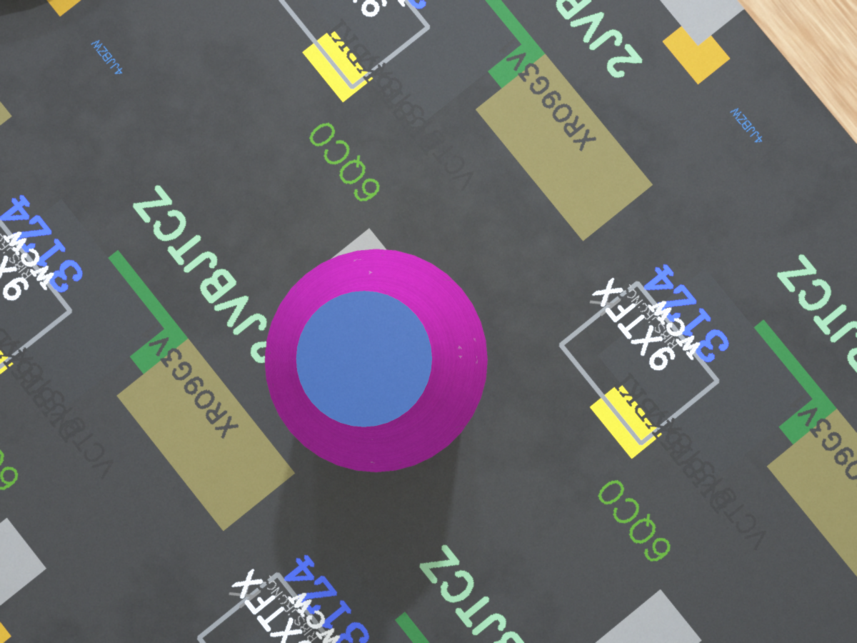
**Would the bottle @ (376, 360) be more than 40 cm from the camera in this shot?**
no

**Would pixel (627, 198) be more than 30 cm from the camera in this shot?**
yes

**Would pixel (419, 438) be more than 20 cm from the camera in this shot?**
yes

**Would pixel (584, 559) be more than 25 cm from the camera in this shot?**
yes

